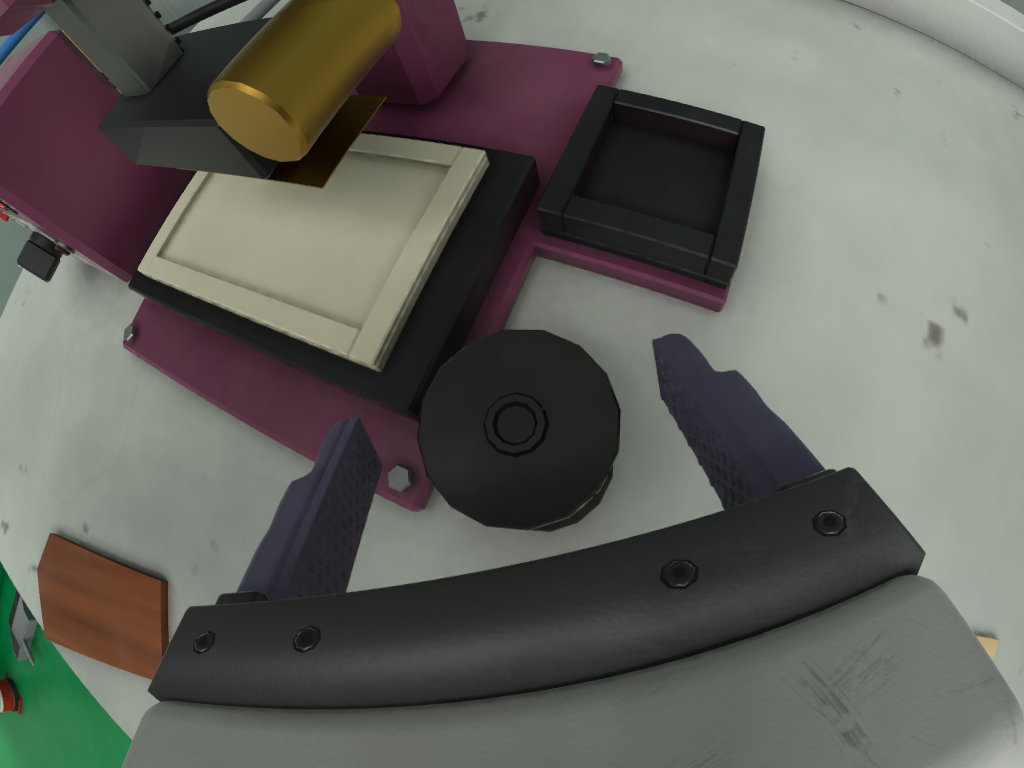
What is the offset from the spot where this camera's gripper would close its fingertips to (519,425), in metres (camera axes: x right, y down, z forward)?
(0.003, 0.005, -0.009)

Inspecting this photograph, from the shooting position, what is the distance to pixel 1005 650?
0.138m

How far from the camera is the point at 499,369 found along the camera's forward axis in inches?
5.87

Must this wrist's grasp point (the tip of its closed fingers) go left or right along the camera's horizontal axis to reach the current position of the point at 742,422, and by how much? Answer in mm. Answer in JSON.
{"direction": "right", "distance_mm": 48}

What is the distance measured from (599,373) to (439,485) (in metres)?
0.056

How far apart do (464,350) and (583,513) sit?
0.285 ft

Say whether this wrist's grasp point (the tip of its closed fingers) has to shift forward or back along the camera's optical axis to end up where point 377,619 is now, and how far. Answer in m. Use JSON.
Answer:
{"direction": "back", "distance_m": 0.091}

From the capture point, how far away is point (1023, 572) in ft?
0.483

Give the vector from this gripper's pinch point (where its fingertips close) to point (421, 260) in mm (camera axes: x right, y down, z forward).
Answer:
(-35, -56, 44)

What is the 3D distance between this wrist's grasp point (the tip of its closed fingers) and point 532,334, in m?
0.023

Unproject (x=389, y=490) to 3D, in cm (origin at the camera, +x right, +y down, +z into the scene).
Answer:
(-5.1, 4.4, 20.4)

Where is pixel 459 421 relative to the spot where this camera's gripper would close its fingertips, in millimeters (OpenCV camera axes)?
(-15, 4, -6)

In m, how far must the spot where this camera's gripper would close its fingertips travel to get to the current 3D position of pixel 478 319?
0.077

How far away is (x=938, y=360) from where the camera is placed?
18.8 centimetres

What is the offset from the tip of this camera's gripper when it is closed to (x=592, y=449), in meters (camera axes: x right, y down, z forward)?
(0.023, 0.011, -0.015)

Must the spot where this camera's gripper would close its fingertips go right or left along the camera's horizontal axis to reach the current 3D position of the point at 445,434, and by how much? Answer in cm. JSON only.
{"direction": "left", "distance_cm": 1.9}

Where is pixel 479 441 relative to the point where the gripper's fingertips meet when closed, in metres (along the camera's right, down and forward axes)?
(-0.009, 0.010, -0.009)

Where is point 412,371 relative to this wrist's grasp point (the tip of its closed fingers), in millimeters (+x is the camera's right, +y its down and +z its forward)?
(-38, -12, 41)

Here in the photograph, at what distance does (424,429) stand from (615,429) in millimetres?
55

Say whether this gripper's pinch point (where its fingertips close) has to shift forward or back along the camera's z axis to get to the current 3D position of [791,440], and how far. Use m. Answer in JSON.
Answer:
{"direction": "back", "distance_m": 0.066}
